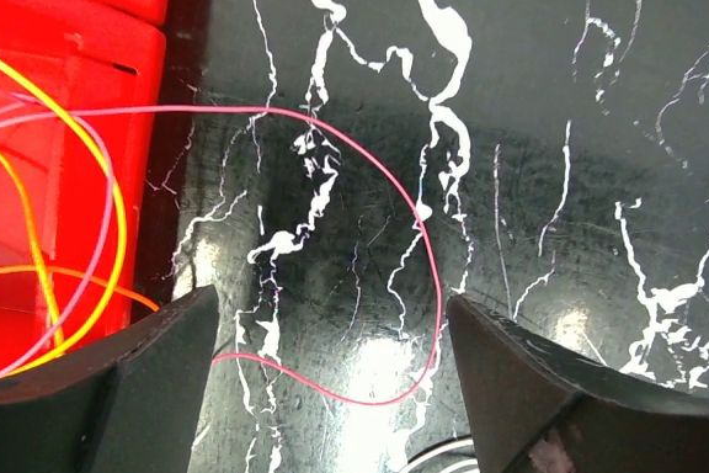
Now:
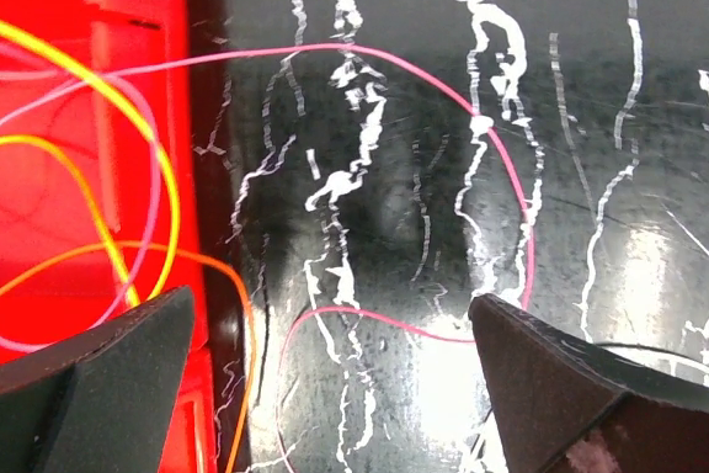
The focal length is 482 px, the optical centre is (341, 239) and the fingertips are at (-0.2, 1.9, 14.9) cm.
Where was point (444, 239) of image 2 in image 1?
[372, 312]
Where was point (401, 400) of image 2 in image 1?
[306, 460]
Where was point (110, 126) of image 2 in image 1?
[66, 154]
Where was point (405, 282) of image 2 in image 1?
[329, 346]
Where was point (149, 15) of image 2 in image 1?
[126, 60]
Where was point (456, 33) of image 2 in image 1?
[412, 127]
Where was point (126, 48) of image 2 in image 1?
[97, 86]
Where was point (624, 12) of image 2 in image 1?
[561, 140]
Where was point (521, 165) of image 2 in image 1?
[453, 256]
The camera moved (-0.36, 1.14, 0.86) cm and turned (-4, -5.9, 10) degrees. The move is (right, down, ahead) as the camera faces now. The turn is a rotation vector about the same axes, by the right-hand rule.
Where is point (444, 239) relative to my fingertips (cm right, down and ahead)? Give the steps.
Same point in image 1: (372, 312)
Lens distortion: small
Without the rotation = (372, 312) rotated by (4, 5.9, -10) degrees = (431, 268)
Disparity in y = 268 - 239 = 29 px
Pixels from centre = 268 - 239 = 29 px
Depth = (focal length * move down - pixels from centre * move ahead) / disparity = (482 * 1.14 - 29 * 0.86) / 29 = (549.48 - 24.94) / 29 = 524.54 / 29 = 18.1 cm
Right of the camera = (x - centre x) * depth / focal length = (444 - 341) * 18.1 / 482 = 3.9 cm
Down from the camera = (y - centre y) * depth / focal length = (239 - 239) * 18.1 / 482 = 0.0 cm
From the fingertips = (right, down, depth) - fingertips = (3.9, 0.0, 18.1) - (-0.2, 1.9, 14.9) = (4.1, -1.9, 3.2) cm
Between the fingers? no
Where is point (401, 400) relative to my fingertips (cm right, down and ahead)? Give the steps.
Same point in image 1: (306, 460)
Lens distortion: small
Without the rotation = (306, 460) rotated by (4, 5.9, -10) degrees = (391, 419)
Disparity in y = 419 - 400 = 19 px
Pixels from centre = 419 - 239 = 180 px
Depth = (focal length * move down - pixels from centre * move ahead) / disparity = (482 * 1.14 - 180 * 0.86) / 19 = (549.48 - 154.8) / 19 = 394.68 / 19 = 20.8 cm
Right of the camera = (x - centre x) * depth / focal length = (401 - 341) * 20.8 / 482 = 2.6 cm
Down from the camera = (y - centre y) * depth / focal length = (400 - 239) * 20.8 / 482 = 6.9 cm
From the fingertips = (right, down, depth) - fingertips = (2.6, 6.9, 20.8) - (-0.2, 1.9, 14.9) = (2.8, 5.0, 5.9) cm
Between the fingers? no
